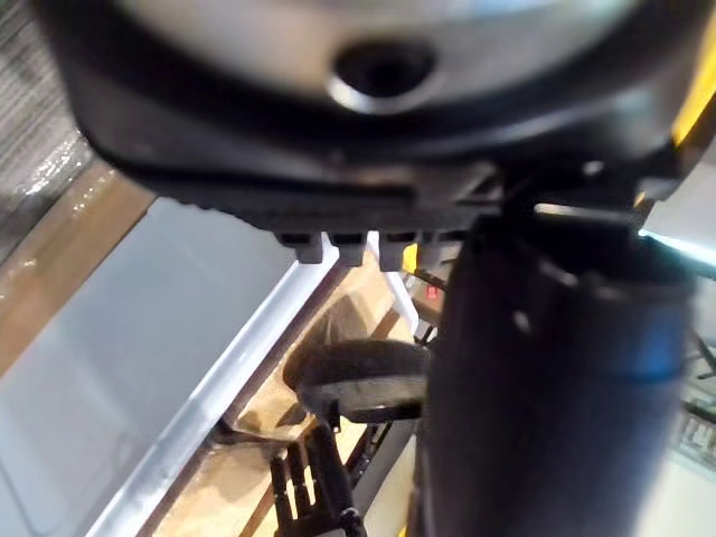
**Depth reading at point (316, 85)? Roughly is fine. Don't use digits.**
four centimetres

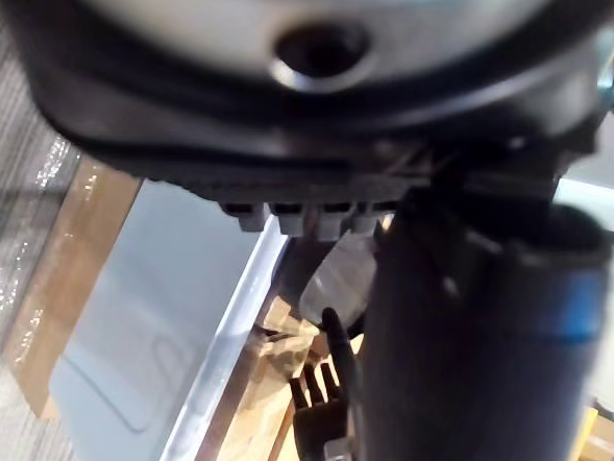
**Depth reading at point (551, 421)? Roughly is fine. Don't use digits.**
four centimetres

